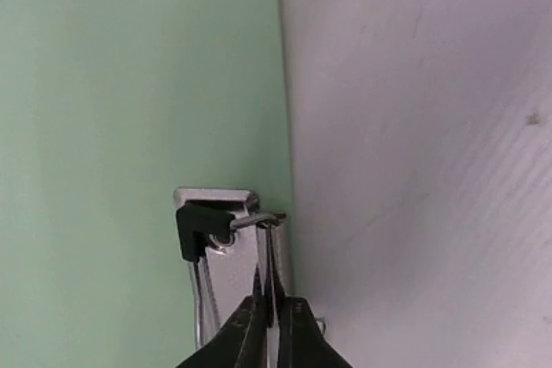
[request] Which side of the green board near (54, 73) are the jaws on in the picture, left or right?
[reply] right
[request] To get to the small metal clip near (244, 248) in this view, which way must the green board near (54, 73) slide, left or right?
[reply] right
[request] Which direction on screen, down or up, brings the small metal clip near (244, 248) to the green board near (54, 73)?
[reply] up
